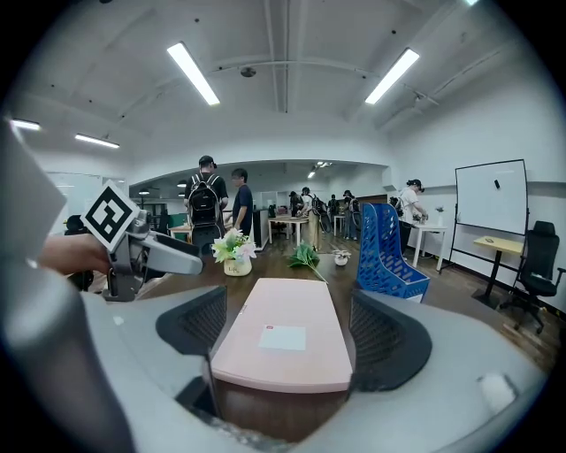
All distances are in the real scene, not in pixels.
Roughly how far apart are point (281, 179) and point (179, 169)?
11.247 ft

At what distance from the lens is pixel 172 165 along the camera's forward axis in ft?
9.02

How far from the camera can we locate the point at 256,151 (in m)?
2.76

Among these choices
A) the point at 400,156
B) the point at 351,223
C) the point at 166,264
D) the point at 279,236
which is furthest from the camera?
the point at 279,236

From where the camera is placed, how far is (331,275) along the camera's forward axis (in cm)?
53.7

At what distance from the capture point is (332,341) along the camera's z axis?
197 millimetres

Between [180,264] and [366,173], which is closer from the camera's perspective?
[180,264]

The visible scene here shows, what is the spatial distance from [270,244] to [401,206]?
309.5cm

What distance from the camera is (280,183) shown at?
16.547 feet

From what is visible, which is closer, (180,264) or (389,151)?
(180,264)

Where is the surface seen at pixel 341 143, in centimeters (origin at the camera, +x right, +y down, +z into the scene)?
(130.5, -190.3, 270.6)

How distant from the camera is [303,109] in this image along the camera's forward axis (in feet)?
8.47

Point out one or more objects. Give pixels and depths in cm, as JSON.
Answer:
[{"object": "folder", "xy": [283, 340], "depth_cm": 20.8}]

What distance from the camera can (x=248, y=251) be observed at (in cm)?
52.8

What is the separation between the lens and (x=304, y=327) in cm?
23.8

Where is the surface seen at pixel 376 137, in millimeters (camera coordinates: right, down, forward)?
(2295, -2227, 2648)

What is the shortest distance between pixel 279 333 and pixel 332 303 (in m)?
0.16

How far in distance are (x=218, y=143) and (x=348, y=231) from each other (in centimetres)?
421.3
